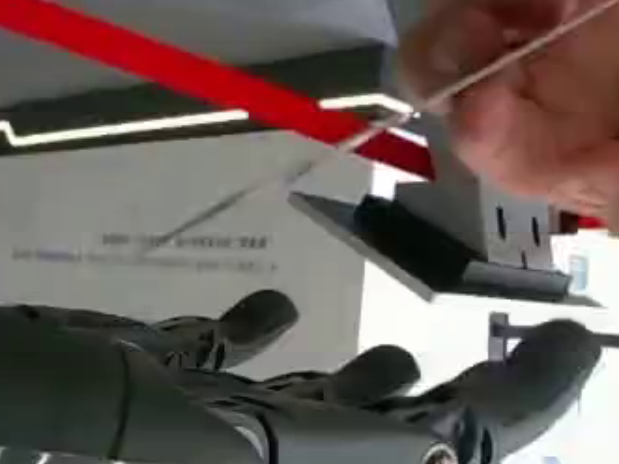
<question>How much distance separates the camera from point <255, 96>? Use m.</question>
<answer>roughly 0.997 m</answer>
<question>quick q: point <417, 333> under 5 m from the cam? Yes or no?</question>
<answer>yes</answer>
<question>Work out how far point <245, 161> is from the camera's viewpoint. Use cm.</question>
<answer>roughly 373.8 cm</answer>
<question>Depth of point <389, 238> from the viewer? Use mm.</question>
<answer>roughly 1141 mm</answer>
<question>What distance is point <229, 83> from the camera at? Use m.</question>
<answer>roughly 0.967 m</answer>
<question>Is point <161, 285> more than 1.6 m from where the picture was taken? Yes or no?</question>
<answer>yes</answer>
